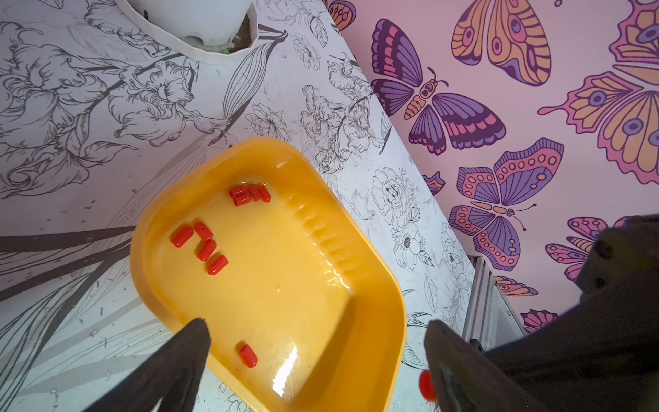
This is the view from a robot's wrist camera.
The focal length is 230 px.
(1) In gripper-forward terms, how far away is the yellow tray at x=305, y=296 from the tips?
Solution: Around 4.9 inches to go.
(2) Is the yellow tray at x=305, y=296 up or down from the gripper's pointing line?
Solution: The gripper should go down.
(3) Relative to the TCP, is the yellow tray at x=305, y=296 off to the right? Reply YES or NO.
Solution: NO
